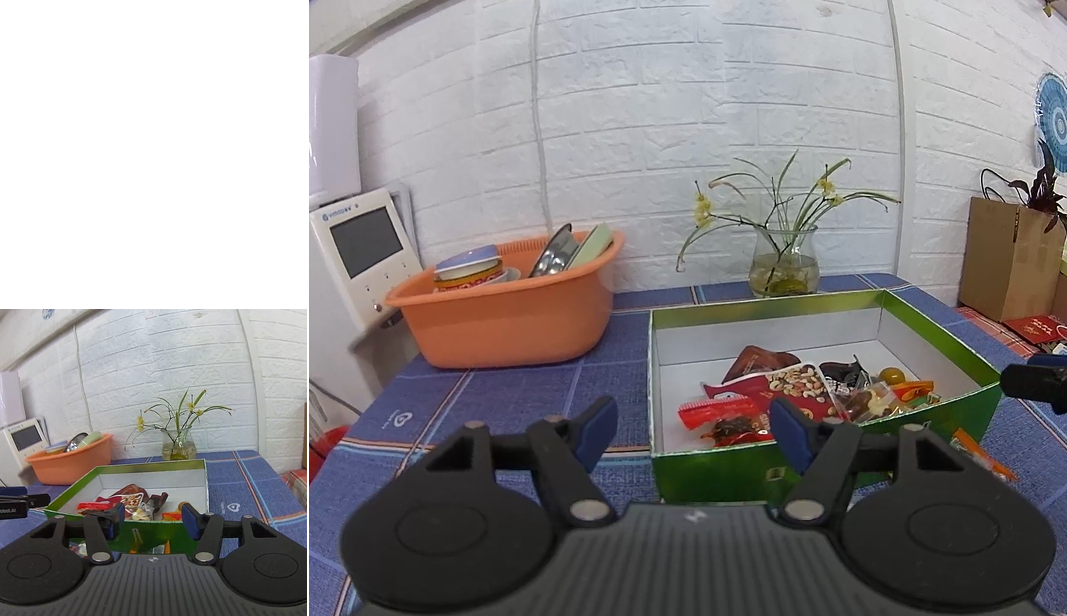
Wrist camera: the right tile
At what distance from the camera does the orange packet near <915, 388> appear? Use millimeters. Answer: About 281 millimeters.
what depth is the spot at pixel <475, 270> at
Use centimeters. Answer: About 43.6 centimeters.
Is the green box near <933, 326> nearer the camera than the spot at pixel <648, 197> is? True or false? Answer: True.
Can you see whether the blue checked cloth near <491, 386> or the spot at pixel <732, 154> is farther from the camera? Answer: The spot at pixel <732, 154>.
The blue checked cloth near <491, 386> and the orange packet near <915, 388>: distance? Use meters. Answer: About 0.457 meters.
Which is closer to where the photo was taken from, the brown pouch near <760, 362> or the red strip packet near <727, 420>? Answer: The red strip packet.
